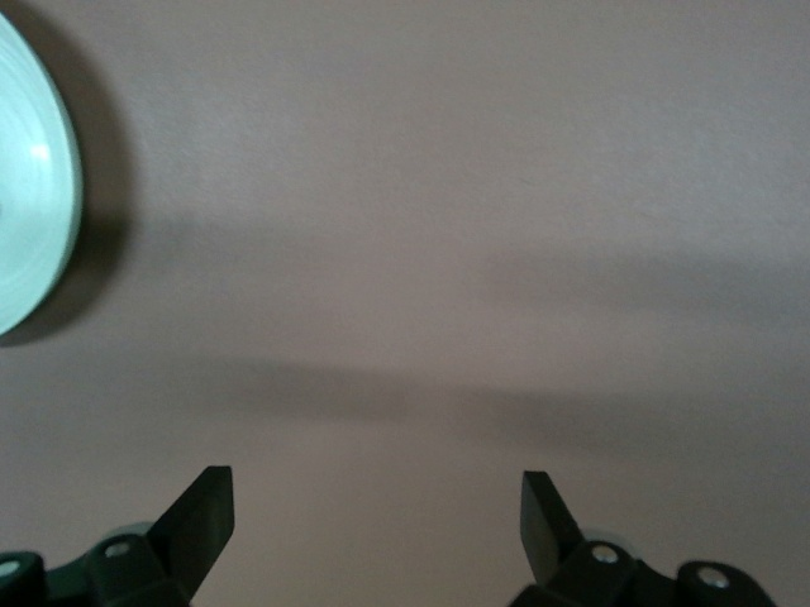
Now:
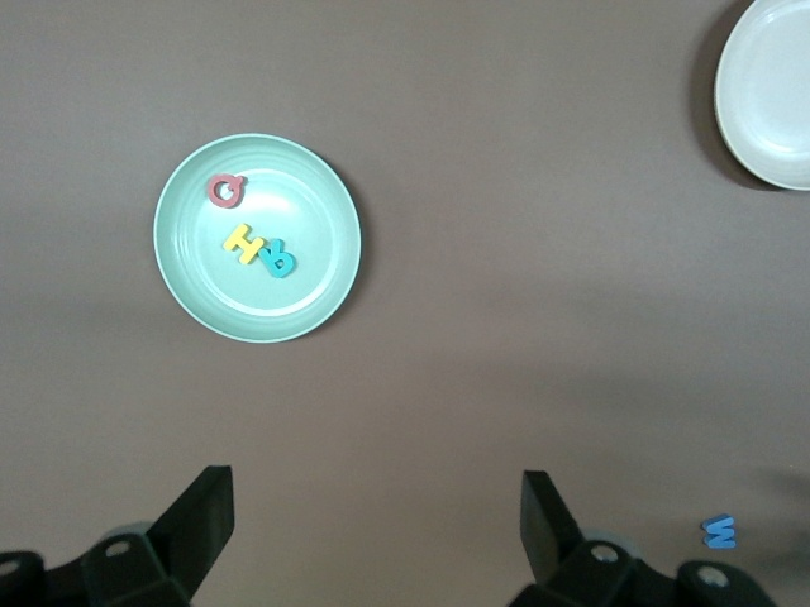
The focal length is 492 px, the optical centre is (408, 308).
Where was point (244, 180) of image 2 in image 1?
out of view
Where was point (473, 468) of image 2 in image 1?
[367, 553]
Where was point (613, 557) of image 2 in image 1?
on the gripper
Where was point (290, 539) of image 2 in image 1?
out of view
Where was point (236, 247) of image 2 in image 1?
out of view
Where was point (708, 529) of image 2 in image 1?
out of view
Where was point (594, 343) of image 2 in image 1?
[570, 320]
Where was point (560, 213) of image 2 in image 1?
[477, 60]
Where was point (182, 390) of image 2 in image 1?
out of view
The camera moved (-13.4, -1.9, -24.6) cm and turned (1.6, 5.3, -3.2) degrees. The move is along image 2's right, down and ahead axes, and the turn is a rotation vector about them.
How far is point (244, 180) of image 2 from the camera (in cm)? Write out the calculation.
In image 1: out of view, so can't triangulate
Depth: about 47.6 cm
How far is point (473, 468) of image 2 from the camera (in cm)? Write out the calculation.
In image 1: (367, 553)
Lens distortion: small
Corrected for the turn = (367, 553) rotated by (-1.6, -5.3, 3.2) degrees = (305, 570)
Shift in x = 305 - 473 = -168 px
Pixels from centre = 305 - 408 = -103 px
Depth = (focal length * move right - pixels from centre * move ahead) / shift = (492 * (-13.4) - (-103) * (-24.6)) / (-168) = (-6592.8 - 2533.8) / (-168) = -9126.6 / (-168) = 54.3 cm
